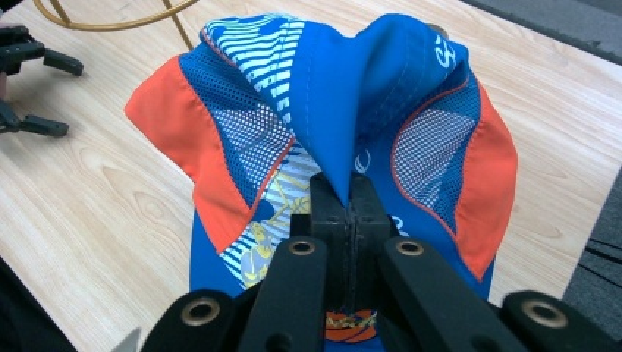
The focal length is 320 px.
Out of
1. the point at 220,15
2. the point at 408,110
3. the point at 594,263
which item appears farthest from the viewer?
the point at 594,263

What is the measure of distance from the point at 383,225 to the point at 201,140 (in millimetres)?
87

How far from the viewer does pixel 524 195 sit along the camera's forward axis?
12.51 inches

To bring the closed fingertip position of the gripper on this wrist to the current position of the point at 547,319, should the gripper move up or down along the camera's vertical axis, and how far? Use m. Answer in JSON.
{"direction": "down", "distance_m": 0.018}

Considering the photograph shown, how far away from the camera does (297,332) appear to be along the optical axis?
0.048 m

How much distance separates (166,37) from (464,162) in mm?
456

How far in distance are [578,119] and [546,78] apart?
0.202 feet

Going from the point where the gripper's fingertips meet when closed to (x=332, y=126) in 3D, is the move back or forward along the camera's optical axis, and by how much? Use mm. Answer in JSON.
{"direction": "back", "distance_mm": 20}

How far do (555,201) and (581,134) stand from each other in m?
0.092

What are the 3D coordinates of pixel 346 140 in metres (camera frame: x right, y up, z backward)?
(0.010, 0.010, -0.092)

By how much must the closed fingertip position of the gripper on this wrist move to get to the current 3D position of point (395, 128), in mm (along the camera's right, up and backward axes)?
(23, 24, -7)

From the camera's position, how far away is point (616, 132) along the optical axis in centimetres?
34.1

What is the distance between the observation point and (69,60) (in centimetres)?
40.2

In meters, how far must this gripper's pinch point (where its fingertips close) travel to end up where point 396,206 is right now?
0.026

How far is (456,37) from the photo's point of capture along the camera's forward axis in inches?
16.24

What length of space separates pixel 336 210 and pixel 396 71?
0.047m

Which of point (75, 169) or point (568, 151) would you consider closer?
point (568, 151)

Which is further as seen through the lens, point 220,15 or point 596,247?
point 596,247

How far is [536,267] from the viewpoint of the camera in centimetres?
28.9

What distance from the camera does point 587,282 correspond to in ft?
3.002

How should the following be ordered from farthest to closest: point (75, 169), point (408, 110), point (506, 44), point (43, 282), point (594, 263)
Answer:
point (594, 263) > point (506, 44) > point (75, 169) > point (43, 282) > point (408, 110)

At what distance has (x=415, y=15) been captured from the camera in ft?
1.425

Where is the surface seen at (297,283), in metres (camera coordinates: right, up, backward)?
(-0.002, -0.020, -0.059)

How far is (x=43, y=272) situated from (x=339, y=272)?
36.5cm

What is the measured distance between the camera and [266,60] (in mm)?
99

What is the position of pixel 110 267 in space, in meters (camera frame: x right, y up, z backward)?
(-0.197, -0.091, -0.312)
